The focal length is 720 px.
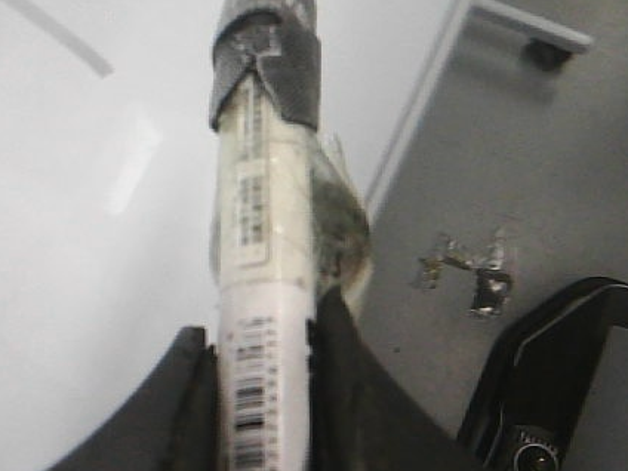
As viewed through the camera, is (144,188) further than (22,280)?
Yes

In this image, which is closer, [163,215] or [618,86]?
[163,215]

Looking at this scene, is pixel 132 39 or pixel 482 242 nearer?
pixel 132 39

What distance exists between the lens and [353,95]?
0.410 metres

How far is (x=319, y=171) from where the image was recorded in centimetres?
12.5

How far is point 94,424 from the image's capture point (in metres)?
0.332

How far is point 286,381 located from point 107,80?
0.727 feet

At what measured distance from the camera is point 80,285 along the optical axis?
0.308 metres

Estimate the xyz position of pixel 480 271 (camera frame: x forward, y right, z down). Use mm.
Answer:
(1138, 255, 55)

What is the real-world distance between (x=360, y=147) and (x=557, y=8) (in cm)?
93.6

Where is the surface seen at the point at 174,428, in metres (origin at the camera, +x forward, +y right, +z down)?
(0.087, -0.017, 0.023)

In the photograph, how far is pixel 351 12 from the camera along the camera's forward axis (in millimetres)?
395

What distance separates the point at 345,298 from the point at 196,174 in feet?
0.731

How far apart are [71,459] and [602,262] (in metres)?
1.149

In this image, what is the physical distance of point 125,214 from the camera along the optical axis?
12.46 inches

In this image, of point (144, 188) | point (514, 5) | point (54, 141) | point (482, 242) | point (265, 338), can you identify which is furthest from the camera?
point (514, 5)

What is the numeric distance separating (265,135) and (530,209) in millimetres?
1092

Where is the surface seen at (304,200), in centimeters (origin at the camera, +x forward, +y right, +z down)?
(11.9, -0.2, -0.6)

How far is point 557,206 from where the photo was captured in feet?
3.788

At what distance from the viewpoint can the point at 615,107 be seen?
3.875 ft

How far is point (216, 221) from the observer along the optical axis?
0.122 m

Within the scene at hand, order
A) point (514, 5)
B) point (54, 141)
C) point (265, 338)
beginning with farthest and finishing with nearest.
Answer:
point (514, 5) → point (54, 141) → point (265, 338)

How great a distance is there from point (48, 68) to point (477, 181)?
38.08 inches
